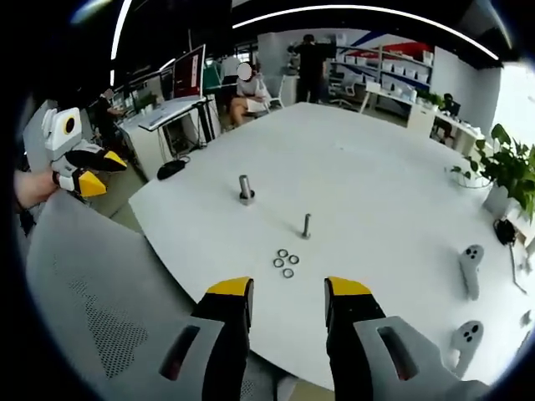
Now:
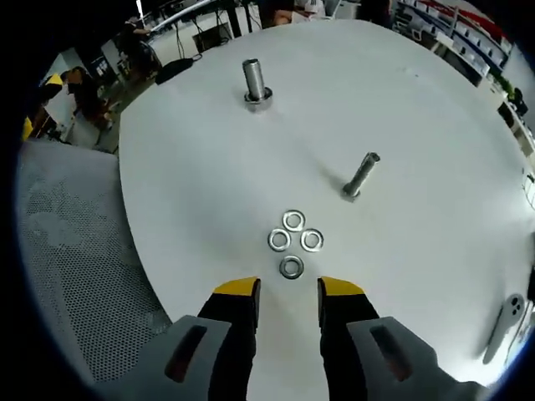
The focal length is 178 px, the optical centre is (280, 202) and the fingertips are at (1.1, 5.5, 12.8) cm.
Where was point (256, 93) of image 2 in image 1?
[246, 195]
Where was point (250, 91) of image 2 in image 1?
[241, 193]
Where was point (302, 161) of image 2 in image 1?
[278, 227]
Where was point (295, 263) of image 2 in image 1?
[289, 270]
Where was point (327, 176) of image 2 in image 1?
[292, 230]
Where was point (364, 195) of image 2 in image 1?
[313, 235]
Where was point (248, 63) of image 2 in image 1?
[242, 178]
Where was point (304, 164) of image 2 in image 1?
[280, 228]
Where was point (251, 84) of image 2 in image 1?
[243, 190]
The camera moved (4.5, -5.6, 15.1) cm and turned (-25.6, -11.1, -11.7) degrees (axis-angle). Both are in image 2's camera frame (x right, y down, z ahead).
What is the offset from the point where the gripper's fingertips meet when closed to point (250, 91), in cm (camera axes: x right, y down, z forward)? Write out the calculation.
Same point in image 1: (241, 193)
Lens distortion: too large to triangulate
Estimated depth ≈ 17.3 cm
Right of the camera ≈ -3.5 cm
Down from the camera ≈ -12.7 cm
Offset = (right, down, depth) - fingertips = (-3.5, -12.7, 17.3) - (1.1, 5.5, 12.8) = (-4.6, -18.2, 4.5) cm
Would closing now pinch that exact spot? no
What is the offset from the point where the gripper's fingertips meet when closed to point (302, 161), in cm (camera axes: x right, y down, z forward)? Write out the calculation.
Same point in image 1: (278, 227)
Lens distortion: small
With the camera's turn undone = (278, 227) rotated by (25.6, 11.1, 11.7) degrees = (317, 148)
Disparity in x = 317 - 302 = 15 px
Pixels from centre = 317 - 280 = 37 px
Depth = (focal length * move right - pixels from centre * move ahead) / disparity = (178 * 4.5 - 37 * 15.1) / 15 = (801 - 558.7) / 15 = 242.3 / 15 = 16.2 cm
Right of the camera = (x - centre x) * depth / focal length = (302 - 280) * 16.2 / 178 = 2.0 cm
Down from the camera = (y - centre y) * depth / focal length = (161 - 202) * 16.2 / 178 = -3.7 cm
Offset = (right, down, depth) - fingertips = (2.0, -3.7, 16.2) - (1.1, 5.5, 12.8) = (0.9, -9.2, 3.4) cm
Would closing now pinch that exact spot? no
